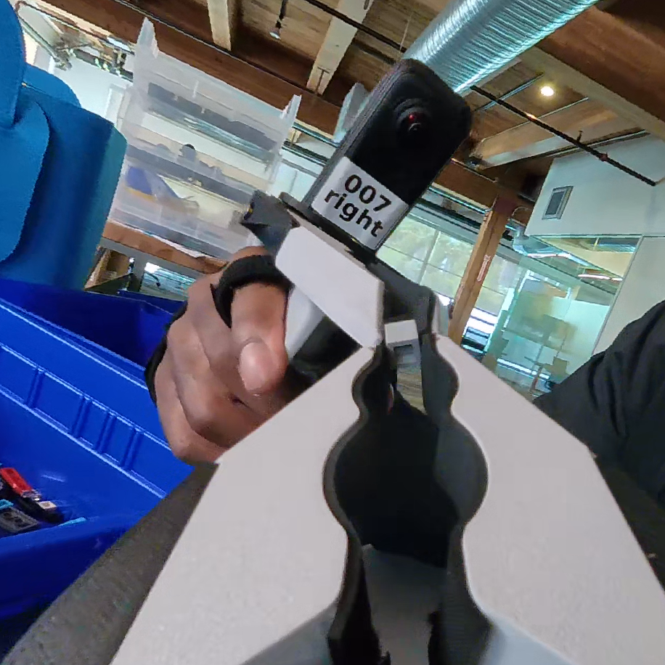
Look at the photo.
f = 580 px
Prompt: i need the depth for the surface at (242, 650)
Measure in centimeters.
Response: I'd estimate 6.4 cm.

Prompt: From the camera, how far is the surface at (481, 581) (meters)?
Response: Roughly 0.069 m from the viewpoint.

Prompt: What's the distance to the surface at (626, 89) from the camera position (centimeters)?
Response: 392.1 cm, roughly.

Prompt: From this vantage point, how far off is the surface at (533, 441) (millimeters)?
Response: Maybe 94 mm.

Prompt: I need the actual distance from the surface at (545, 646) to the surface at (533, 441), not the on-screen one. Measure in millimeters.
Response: Approximately 39 mm.

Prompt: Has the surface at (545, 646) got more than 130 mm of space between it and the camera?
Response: No.

